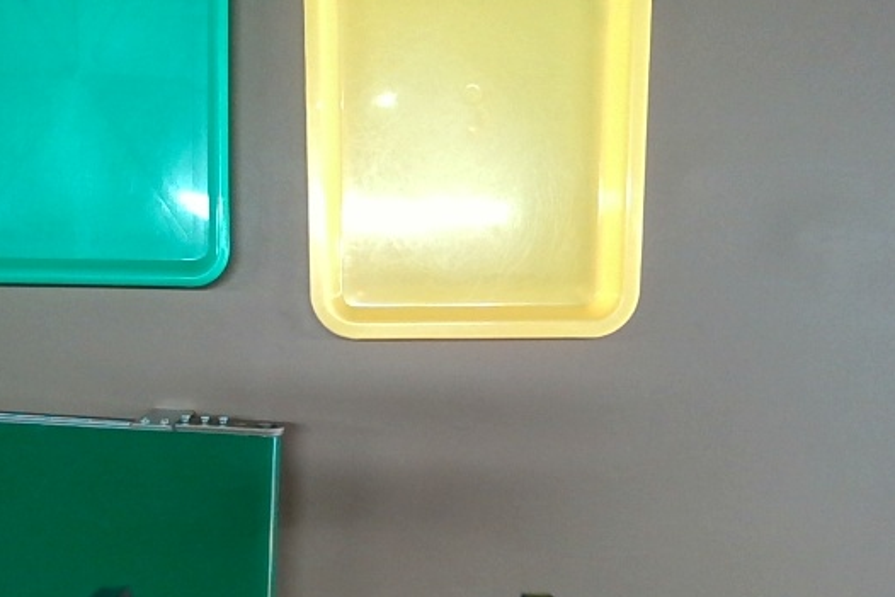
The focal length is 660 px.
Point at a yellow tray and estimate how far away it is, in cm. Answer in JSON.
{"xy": [478, 85], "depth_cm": 53.0}
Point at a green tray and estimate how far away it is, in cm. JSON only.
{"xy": [67, 79], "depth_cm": 52.9}
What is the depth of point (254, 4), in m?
0.521
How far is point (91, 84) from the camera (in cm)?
53.0
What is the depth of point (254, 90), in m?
0.530
